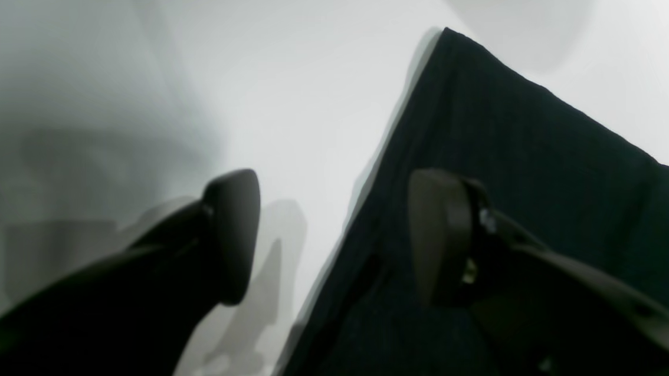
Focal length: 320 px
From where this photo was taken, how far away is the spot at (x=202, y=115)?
About 19.9 cm
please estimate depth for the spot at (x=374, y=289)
About 19.8 cm
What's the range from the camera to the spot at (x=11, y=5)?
About 19.1 cm
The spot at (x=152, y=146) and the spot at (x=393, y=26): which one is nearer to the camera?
The spot at (x=152, y=146)
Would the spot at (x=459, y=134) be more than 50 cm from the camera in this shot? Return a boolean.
False
